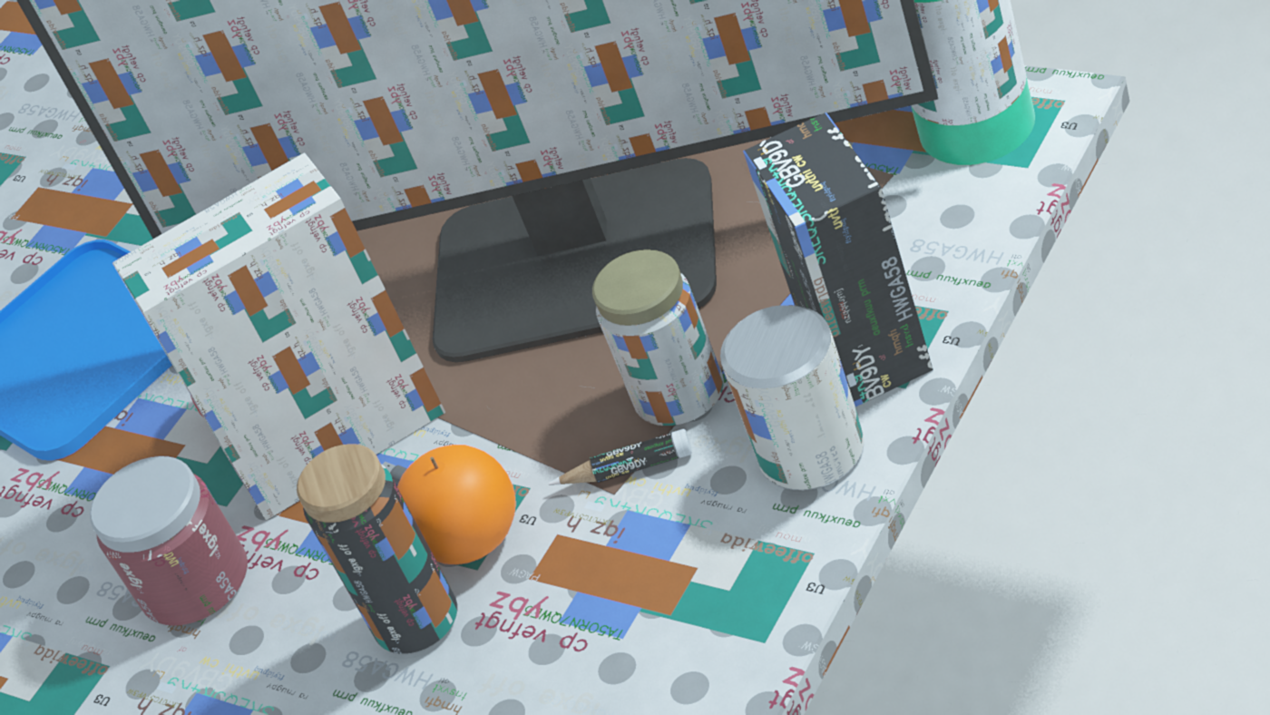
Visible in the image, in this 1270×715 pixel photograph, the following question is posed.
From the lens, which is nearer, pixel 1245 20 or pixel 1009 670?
pixel 1009 670

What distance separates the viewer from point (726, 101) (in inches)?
69.17

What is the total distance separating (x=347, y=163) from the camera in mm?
1794

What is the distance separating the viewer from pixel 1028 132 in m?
1.83

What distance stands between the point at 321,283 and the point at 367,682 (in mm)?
274

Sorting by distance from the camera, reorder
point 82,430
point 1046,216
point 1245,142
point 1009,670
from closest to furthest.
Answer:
point 1046,216
point 82,430
point 1009,670
point 1245,142

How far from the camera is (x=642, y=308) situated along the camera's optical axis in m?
1.64

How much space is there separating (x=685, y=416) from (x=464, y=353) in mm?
203

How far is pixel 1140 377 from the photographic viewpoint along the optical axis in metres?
2.49

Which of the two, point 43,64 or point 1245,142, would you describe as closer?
point 43,64

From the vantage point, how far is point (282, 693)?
1.65 m

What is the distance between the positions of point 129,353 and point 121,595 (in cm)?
25.5

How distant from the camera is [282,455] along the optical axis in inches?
68.64

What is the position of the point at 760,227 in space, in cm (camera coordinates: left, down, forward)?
(-9.4, -9.8, 184.0)

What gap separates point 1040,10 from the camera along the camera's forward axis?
2.94 meters

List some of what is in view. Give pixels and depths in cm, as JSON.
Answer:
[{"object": "jar", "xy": [657, 337], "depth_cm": 165.3}, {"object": "can", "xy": [793, 396], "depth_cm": 157.7}]

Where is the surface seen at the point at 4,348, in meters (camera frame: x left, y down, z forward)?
(0.513, -0.007, 1.992)

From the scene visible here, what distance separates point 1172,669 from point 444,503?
87.9 cm
